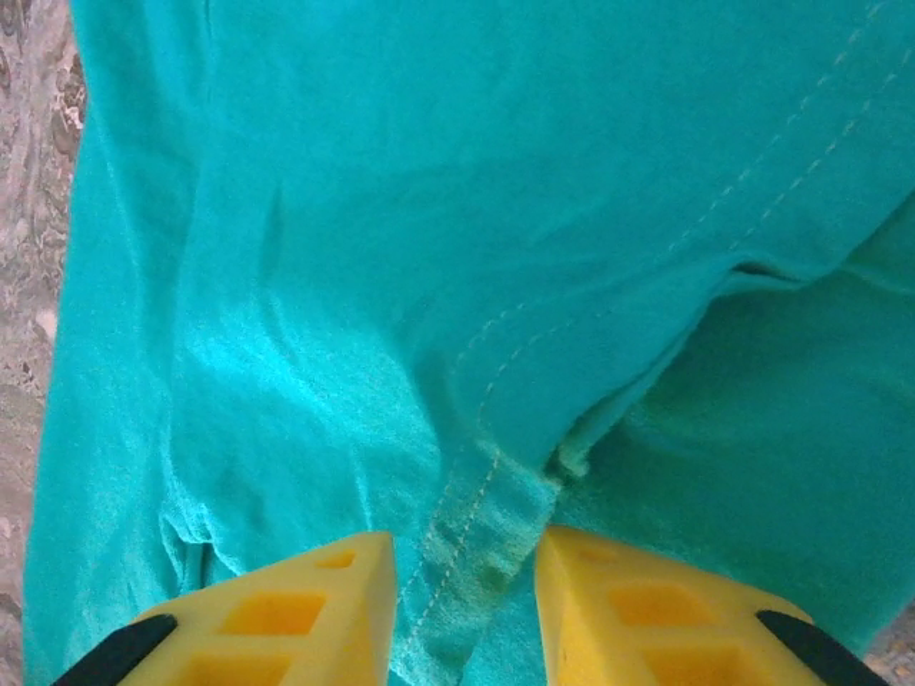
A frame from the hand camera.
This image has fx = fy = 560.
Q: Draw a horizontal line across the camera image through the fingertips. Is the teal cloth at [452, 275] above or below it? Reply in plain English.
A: In the camera image, the teal cloth at [452, 275] is above the fingertips.
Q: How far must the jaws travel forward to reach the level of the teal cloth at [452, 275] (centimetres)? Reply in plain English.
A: Looking down the gripper's axis, the fingertips are behind the teal cloth by 3.0 cm.
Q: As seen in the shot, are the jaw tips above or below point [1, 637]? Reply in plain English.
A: The jaw tips appear above point [1, 637] in the shot.
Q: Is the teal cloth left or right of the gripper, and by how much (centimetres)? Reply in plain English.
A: Compared with the fingertips, the teal cloth sits off to the side by 0.2 cm left.
